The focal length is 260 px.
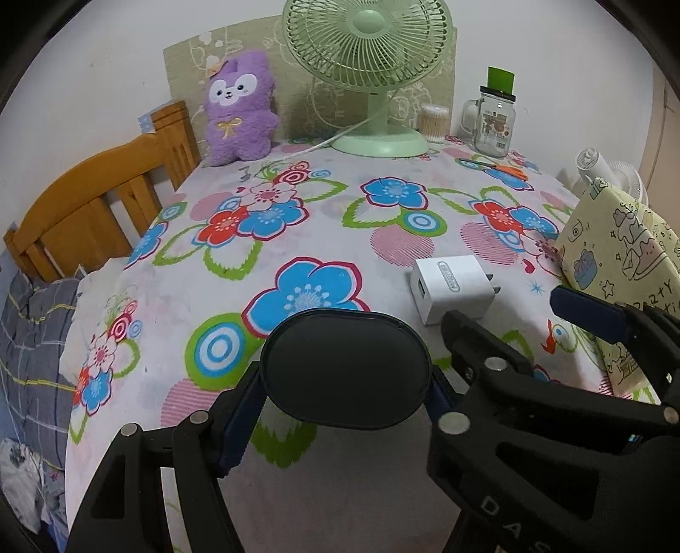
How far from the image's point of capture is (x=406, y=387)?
0.10 m

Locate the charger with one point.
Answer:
(452,289)

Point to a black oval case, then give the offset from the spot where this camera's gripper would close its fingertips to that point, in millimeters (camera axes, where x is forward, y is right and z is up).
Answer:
[344,370], offset (-23, 1, 4)

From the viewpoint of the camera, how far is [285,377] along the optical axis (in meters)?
0.11

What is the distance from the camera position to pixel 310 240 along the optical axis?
22.1cm

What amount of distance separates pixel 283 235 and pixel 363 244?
74 millimetres

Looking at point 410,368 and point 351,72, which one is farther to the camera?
point 351,72

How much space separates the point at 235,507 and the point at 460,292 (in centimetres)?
17.4

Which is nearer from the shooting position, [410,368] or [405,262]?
[410,368]

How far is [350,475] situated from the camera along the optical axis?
4.15 inches

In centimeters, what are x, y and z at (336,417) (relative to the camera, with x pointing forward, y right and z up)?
(9.5, -0.2, -4.7)

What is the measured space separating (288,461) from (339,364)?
0.195 ft

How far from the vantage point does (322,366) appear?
0.356 feet

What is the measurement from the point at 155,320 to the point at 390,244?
20.4 cm

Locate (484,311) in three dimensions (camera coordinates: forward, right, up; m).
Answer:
(0.155, 0.093, -0.009)

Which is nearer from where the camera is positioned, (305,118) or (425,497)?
(425,497)

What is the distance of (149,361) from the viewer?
14.6 centimetres

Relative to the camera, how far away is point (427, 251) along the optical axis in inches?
8.11

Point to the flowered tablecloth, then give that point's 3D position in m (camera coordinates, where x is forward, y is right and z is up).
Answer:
[297,213], at (0.253, -0.046, 0.085)

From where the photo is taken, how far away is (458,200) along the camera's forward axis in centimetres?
26.5
